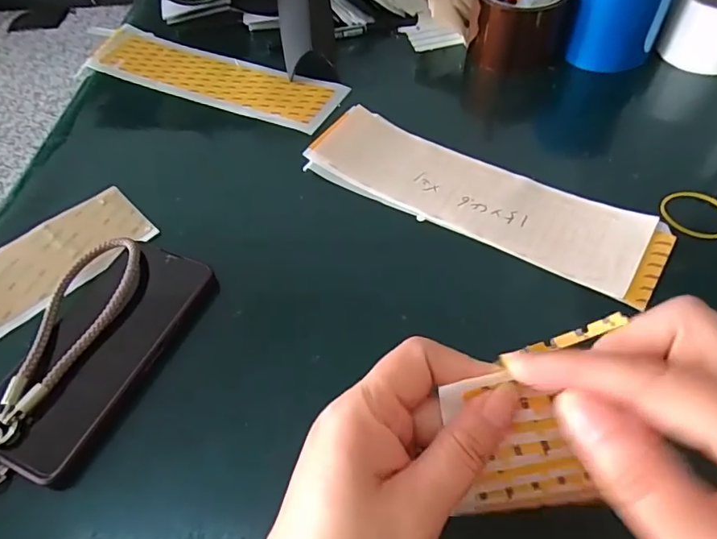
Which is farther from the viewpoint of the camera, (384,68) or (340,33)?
(384,68)

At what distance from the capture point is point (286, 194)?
0.419 meters

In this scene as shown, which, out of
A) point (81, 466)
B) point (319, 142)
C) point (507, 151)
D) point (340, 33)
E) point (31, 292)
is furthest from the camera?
point (507, 151)

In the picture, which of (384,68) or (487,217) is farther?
(384,68)

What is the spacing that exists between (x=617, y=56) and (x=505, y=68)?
106mm

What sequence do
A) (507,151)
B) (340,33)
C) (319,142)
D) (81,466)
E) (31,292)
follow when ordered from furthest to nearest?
1. (507,151)
2. (340,33)
3. (319,142)
4. (31,292)
5. (81,466)

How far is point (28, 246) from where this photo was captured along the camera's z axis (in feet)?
1.257

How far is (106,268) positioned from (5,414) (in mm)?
115

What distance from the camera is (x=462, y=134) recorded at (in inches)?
25.33

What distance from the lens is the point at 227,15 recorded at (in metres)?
0.553

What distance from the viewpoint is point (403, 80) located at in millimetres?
620

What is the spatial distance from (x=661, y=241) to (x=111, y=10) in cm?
74.7

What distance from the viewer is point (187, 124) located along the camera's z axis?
19.04 inches

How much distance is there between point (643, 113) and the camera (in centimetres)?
54.4

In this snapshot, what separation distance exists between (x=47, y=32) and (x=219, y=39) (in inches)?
11.74

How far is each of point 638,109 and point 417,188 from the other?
0.308 metres

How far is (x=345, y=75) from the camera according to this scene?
0.598 meters

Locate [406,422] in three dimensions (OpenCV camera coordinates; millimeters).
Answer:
(19, 60, 191)

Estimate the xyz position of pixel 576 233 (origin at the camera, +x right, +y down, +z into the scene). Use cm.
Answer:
(16.6, -2.8, 37.7)

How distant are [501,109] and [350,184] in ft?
0.792

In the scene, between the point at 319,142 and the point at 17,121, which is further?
the point at 17,121

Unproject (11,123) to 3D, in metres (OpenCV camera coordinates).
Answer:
(-0.399, -0.168, 0.559)

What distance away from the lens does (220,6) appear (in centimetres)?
54.6
